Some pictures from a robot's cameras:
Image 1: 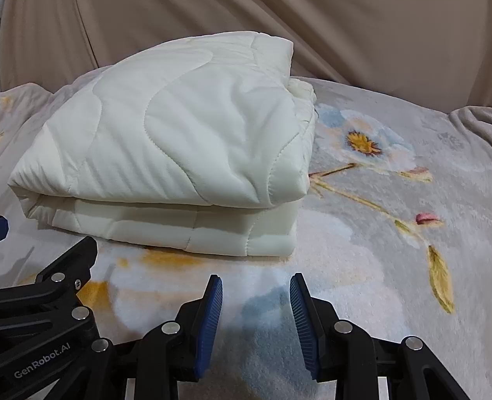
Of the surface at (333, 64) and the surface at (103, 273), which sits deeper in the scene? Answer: the surface at (333, 64)
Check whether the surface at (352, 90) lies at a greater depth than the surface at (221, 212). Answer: yes
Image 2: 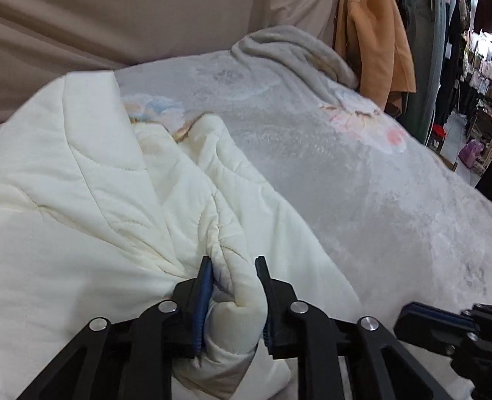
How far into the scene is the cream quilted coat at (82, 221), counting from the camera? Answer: approx. 0.120 m
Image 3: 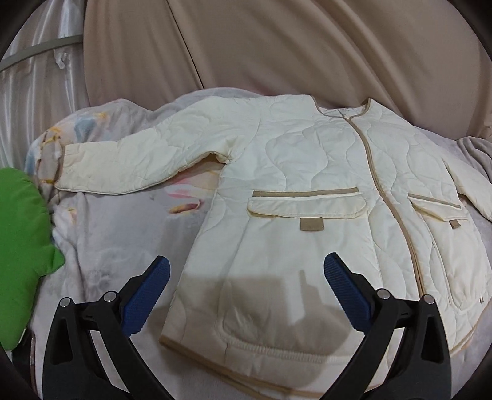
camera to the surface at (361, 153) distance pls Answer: approx. 0.306 m
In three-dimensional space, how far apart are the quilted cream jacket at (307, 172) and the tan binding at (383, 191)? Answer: approx. 0.139 m
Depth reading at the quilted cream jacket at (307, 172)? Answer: approx. 0.286 m
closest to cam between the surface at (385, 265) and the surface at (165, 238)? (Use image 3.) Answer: the surface at (385, 265)
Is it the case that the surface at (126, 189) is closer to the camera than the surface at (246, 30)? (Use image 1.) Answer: yes
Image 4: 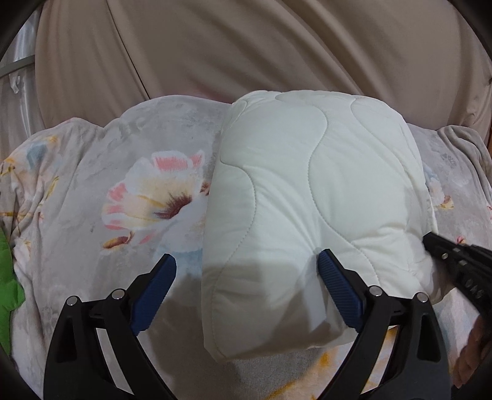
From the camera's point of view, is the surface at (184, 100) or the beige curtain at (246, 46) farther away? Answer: the surface at (184, 100)
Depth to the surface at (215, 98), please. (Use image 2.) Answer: approx. 0.402 m
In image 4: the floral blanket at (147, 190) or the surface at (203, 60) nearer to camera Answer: the floral blanket at (147, 190)
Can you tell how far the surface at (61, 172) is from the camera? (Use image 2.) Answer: approx. 0.130 m
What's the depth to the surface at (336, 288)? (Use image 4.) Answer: approx. 0.084 m
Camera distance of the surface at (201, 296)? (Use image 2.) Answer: approx. 0.080 m
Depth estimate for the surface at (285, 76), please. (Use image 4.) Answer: approx. 0.348 m
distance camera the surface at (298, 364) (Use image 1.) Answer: approx. 0.103 m
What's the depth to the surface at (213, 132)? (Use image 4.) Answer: approx. 0.359 m
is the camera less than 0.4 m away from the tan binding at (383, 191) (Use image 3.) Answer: yes
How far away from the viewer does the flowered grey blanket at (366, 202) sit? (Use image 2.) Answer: approx. 0.278 m
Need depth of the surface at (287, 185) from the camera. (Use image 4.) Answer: approx. 0.121 m
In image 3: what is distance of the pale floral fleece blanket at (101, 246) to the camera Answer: approx. 0.211 m
